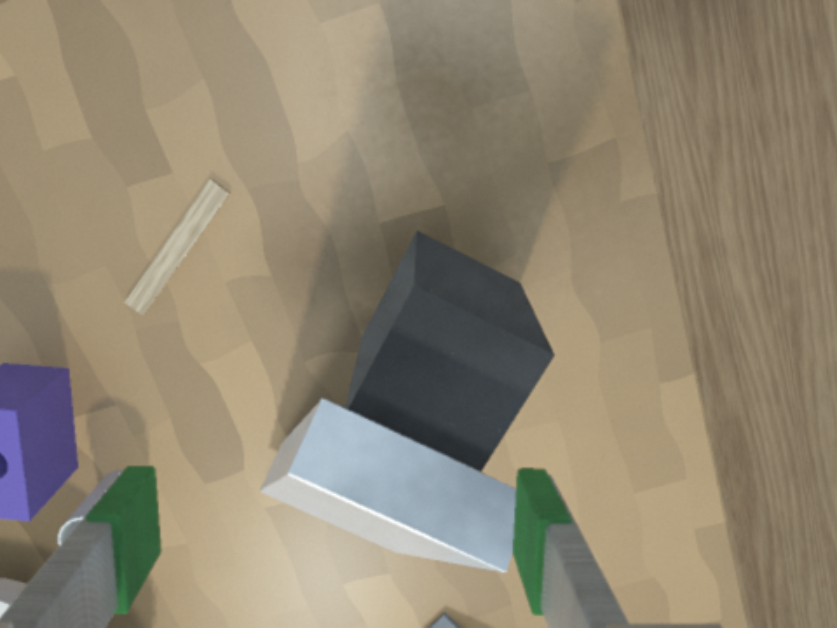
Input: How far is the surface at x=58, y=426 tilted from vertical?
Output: around 0 deg
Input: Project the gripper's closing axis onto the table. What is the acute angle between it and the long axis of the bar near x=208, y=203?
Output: around 52 deg
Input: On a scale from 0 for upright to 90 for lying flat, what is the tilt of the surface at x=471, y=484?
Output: around 51 deg
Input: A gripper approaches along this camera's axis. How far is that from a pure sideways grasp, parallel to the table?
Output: around 71 deg
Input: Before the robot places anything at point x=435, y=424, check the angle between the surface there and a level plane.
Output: around 0 deg
